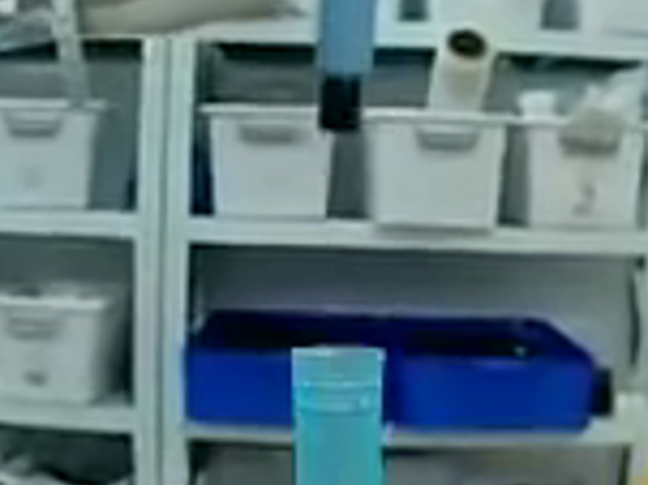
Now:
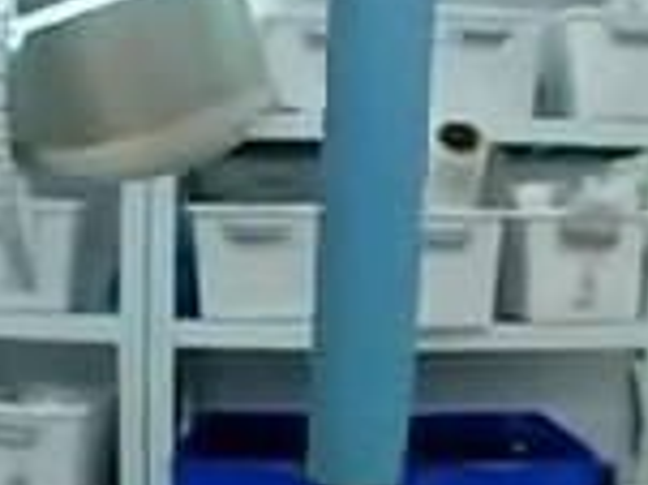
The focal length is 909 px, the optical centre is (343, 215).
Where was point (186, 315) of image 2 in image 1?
[201, 212]
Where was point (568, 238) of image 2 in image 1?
[569, 146]
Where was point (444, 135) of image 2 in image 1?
[452, 42]
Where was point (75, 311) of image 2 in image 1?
[93, 208]
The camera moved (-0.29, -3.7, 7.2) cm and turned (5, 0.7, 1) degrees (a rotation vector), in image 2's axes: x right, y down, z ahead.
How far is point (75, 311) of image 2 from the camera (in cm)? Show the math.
In image 1: (93, 208)
Lens distortion: too large to triangulate
Depth by eye ≈ 185.4 cm
